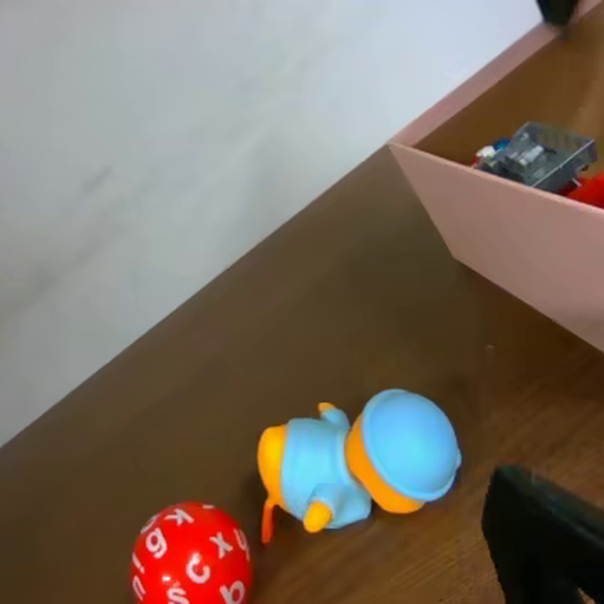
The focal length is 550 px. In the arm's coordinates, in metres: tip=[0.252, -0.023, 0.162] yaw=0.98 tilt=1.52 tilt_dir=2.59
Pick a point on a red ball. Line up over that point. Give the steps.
Red ball: pixel (190, 569)
Spot straight below the gripper: below the picture
Offset right in the picture ≈ -0.112 m
Offset up in the picture ≈ 0.097 m
Picture right, in the arm's axes = (cos(yaw), sin(yaw)) = (cos(0.98), sin(0.98)) = (0.557, 0.830)
Picture up, in the arm's axes = (-sin(yaw), cos(yaw)) = (-0.830, 0.557)
Move = offset right × picture right + offset up × picture up = -0.112 × (0.557, 0.830) + 0.097 × (-0.830, 0.557) = (-0.143, -0.039) m
New position = tip + move = (0.252, -0.023) + (-0.143, -0.039) = (0.109, -0.062) m
Distance to move = √((-0.143)² + (-0.039)²) = 0.148 m
Already lined up (within 0.02 m)? 0.148 ≥ 0.02, so no
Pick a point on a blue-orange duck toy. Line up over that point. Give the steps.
Blue-orange duck toy: pixel (336, 467)
Spot straight below the gripper: below the picture
Offset right in the picture ≈ -0.034 m
Offset up in the picture ≈ 0.132 m
Picture right, in the arm's axes = (cos(yaw), sin(yaw)) = (cos(0.98), sin(0.98)) = (0.557, 0.830)
Picture up, in the arm's axes = (-sin(yaw), cos(yaw)) = (-0.830, 0.557)
Move = offset right × picture right + offset up × picture up = -0.034 × (0.557, 0.830) + 0.132 × (-0.830, 0.557) = (-0.128, 0.045) m
New position = tip + move = (0.252, -0.023) + (-0.128, 0.045) = (0.124, 0.022) m
Distance to move = √((-0.128)² + 0.045²) = 0.136 m
Already lined up (within 0.02 m)? 0.136 ≥ 0.02, so no
